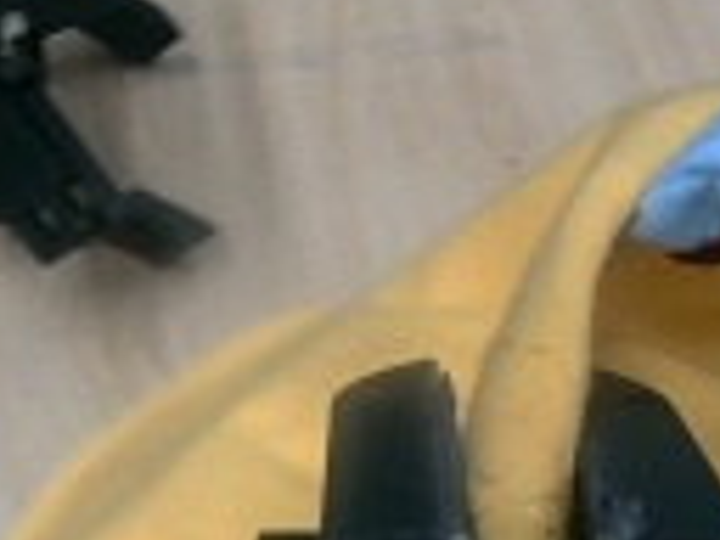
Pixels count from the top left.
- the depth at pixel 413,475?
- 3.4 inches
- Pixel 8,165 vs pixel 413,205: is the first one farther from the camera? Return a boolean.
- false
- Looking at this photo, what's the depth of pixel 92,53?
- 19.5 inches
